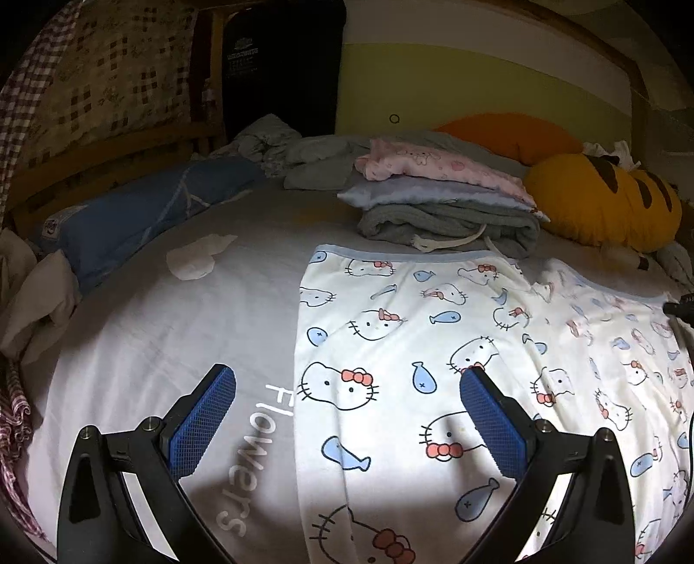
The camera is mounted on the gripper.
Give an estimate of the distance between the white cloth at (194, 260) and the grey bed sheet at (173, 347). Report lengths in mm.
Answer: 165
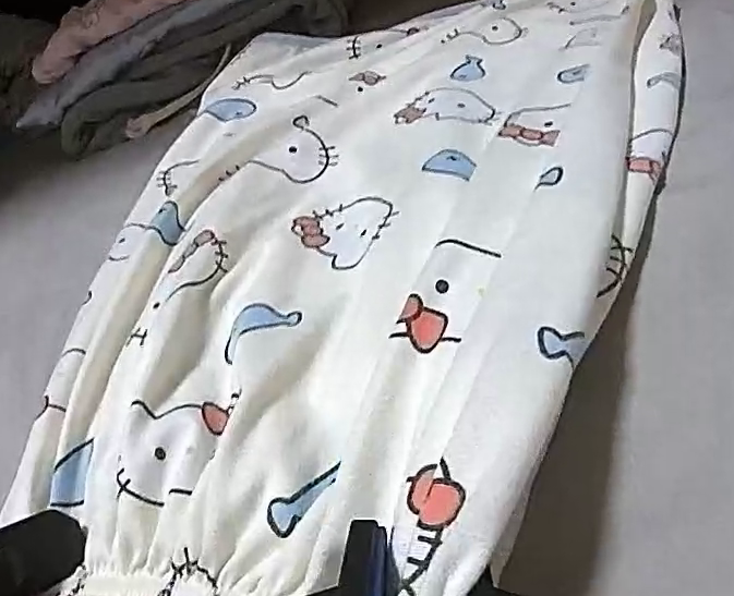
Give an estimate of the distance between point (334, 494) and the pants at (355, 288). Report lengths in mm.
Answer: 72
